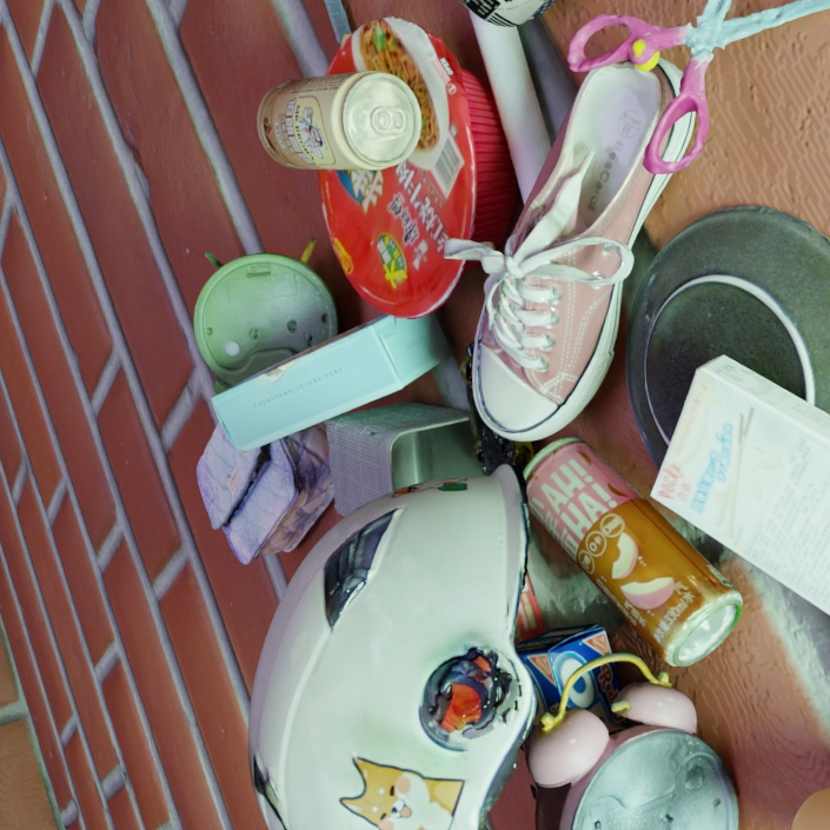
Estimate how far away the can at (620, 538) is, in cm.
63.7
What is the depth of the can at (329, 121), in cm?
68.3
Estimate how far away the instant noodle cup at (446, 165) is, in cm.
72.5
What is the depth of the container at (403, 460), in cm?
79.1
